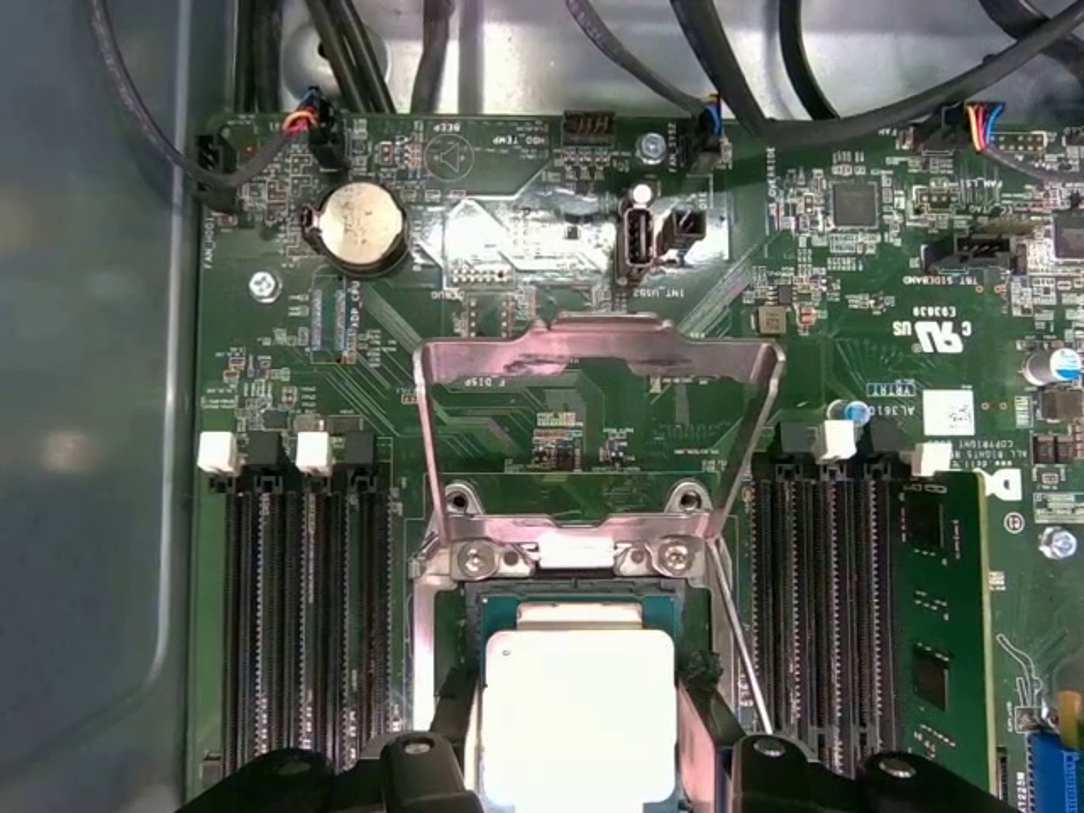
Input: Quick one: depth of the motherboard socket located at (559,553)?
Output: Around 16 cm.
Input: I'm curious how wide the coin battery located at (358,226) is.
Output: Around 2 cm.
Input: Find the depth of the cpu located at (576,720).
Output: Around 15 cm.
